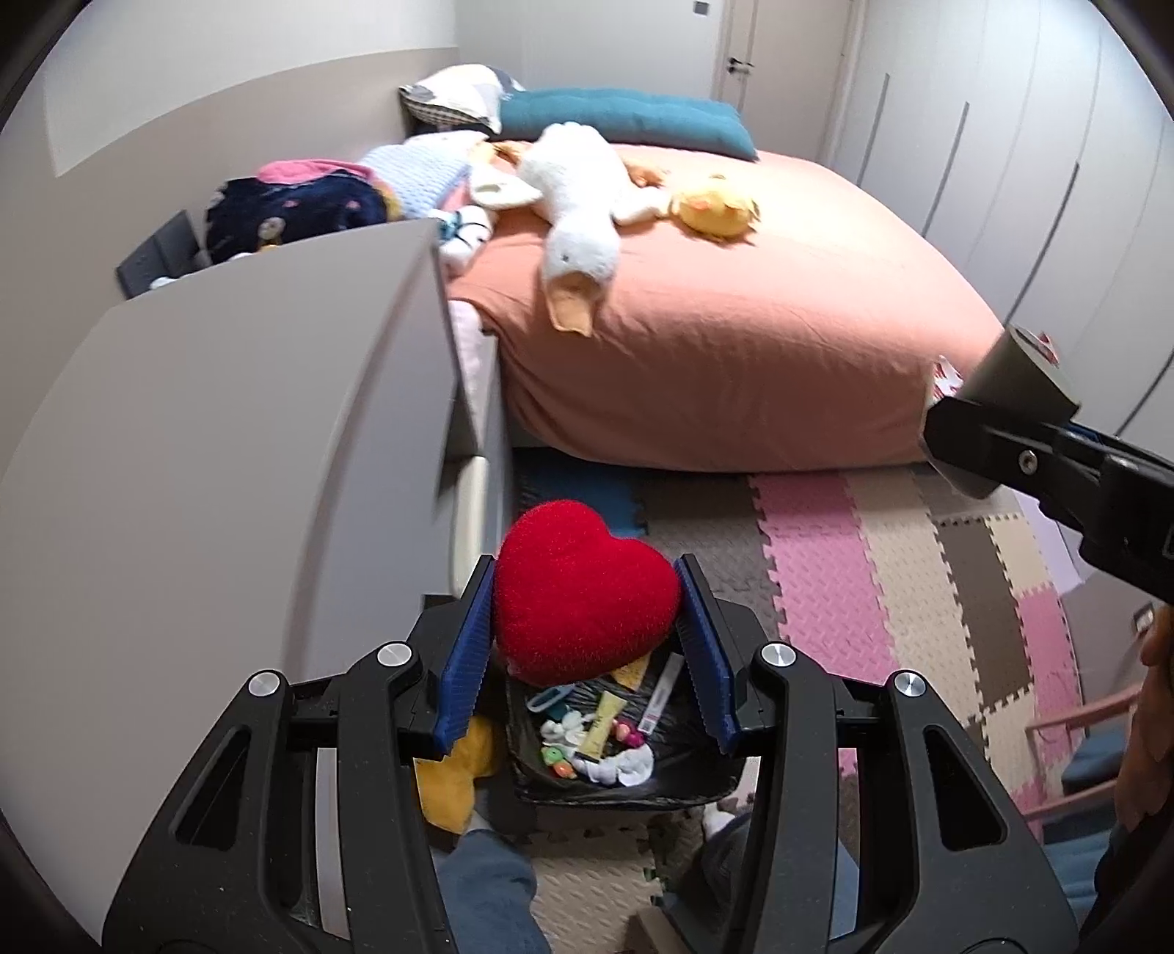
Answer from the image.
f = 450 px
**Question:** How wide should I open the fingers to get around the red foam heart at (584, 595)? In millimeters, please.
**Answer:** 43 millimeters.

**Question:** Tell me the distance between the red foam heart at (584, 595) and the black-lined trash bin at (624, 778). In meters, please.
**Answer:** 0.756 meters.

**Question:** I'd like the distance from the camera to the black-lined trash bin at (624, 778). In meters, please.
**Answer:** 0.650 meters.

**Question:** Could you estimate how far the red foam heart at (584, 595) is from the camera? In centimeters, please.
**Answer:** 9.9 centimeters.

